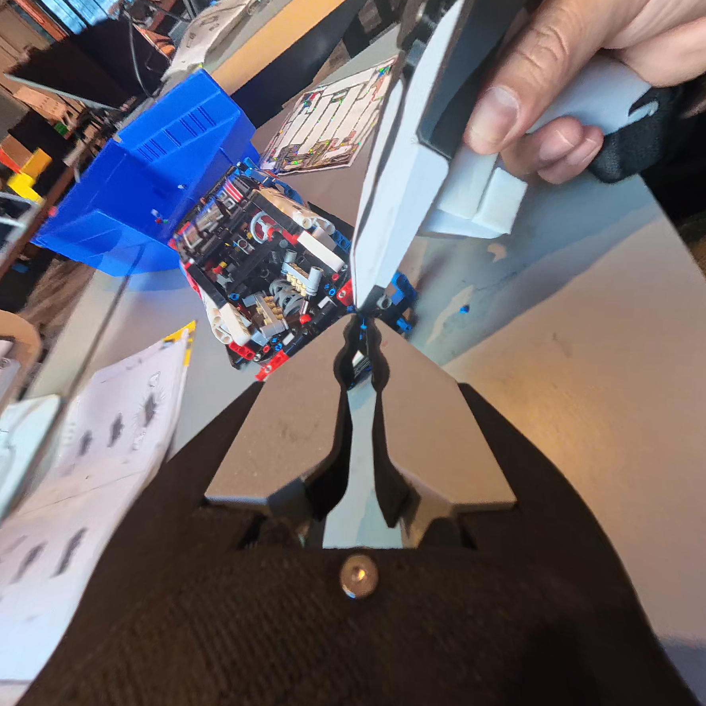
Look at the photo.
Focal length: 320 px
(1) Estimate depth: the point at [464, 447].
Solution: Close to 2.9 in.
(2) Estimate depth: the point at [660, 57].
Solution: Close to 4.7 in.
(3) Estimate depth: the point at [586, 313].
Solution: Close to 5.6 in.
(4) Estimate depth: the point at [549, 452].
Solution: Close to 5.0 in.
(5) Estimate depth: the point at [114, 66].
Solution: Close to 27.9 in.
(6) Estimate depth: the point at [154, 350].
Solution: Close to 13.9 in.
